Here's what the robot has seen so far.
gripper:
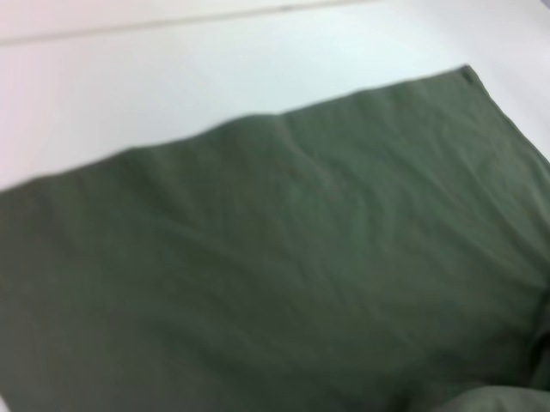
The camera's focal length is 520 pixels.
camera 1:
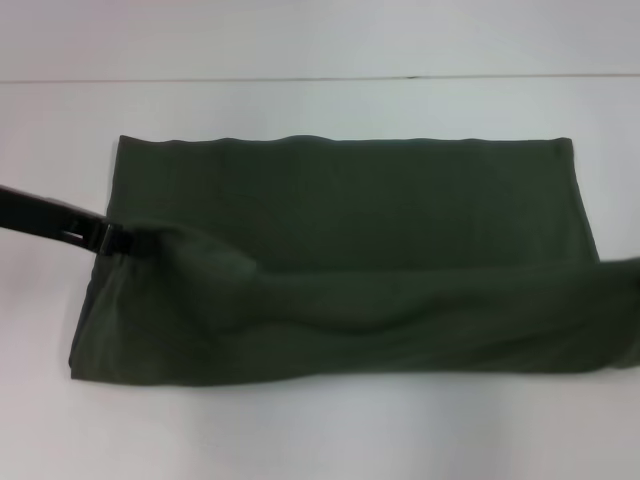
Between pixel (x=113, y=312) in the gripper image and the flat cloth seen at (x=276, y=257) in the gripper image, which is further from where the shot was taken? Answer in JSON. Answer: {"value": "flat cloth seen at (x=276, y=257) in the gripper image"}
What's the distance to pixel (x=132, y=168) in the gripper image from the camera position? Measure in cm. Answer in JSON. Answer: {"value_cm": 33.4}
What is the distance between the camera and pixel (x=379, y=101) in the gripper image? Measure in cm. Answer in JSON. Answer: {"value_cm": 47.8}
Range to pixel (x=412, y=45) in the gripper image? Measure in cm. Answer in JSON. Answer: {"value_cm": 56.0}
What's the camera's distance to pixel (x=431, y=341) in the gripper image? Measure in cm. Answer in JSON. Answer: {"value_cm": 34.4}
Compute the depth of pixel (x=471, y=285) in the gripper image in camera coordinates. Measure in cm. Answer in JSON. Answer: {"value_cm": 38.1}
